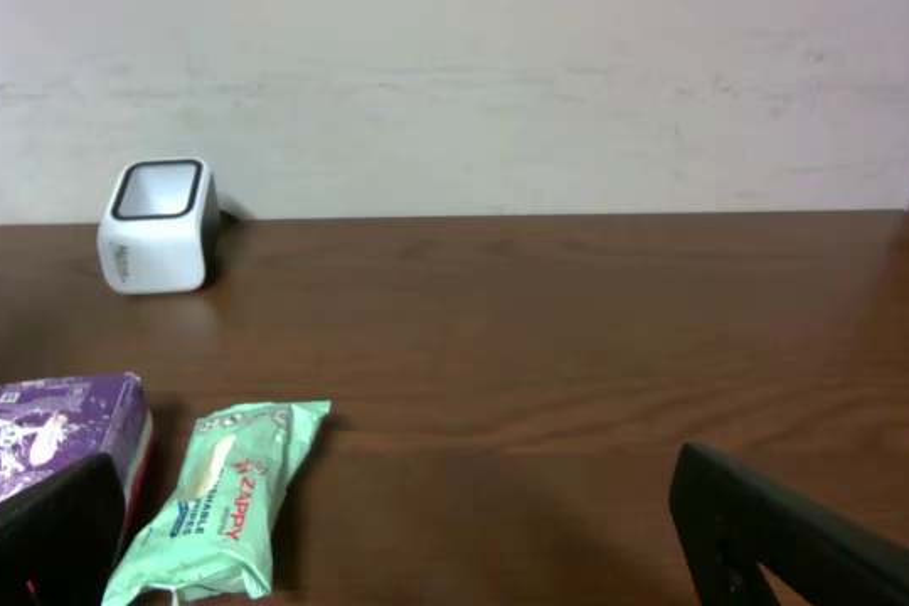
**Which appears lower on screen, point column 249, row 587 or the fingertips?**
Point column 249, row 587

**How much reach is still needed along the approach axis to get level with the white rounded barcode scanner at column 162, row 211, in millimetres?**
388 mm

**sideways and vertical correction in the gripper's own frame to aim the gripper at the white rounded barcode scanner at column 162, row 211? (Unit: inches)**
Left 7.8 in, down 2.1 in

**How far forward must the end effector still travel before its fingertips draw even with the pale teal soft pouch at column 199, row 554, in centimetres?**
8.7 cm

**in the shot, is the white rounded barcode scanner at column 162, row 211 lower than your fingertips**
No

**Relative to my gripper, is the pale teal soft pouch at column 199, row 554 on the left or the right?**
Left

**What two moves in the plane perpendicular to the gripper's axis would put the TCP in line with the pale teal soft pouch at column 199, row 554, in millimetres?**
Left 78 mm, down 116 mm

